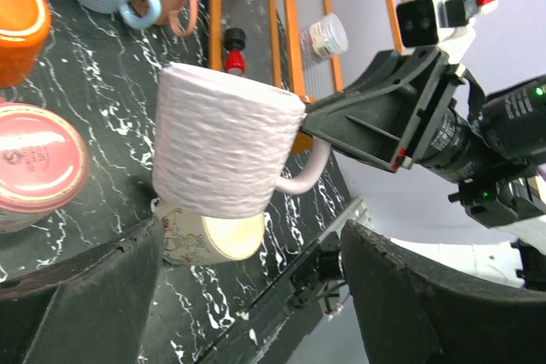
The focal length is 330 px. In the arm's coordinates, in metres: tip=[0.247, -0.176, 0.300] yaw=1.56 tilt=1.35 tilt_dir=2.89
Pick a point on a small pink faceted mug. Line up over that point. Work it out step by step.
Small pink faceted mug: at (15, 174)
Spot straight below the gripper: (47, 271)
Error right in the image ≈ -0.066 m
Error up in the image ≈ 0.053 m
Image right, in the arm's axes = (cos(yaw), sin(yaw)) = (cos(1.56), sin(1.56)) = (0.011, 1.000)
Image up, in the arm's axes = (-sin(yaw), cos(yaw)) = (-1.000, 0.011)
Move = error right × image right + error up × image up = -0.066 × (0.011, 1.000) + 0.053 × (-1.000, 0.011) = (-0.054, -0.065) m
Target = tip + move = (0.247, -0.176) + (-0.054, -0.065) = (0.193, -0.241) m
Length of the move = √((-0.054)² + (-0.065)²) = 0.085 m
Lined up to begin with (within 0.02 m)? 0.085 ≥ 0.02, so no
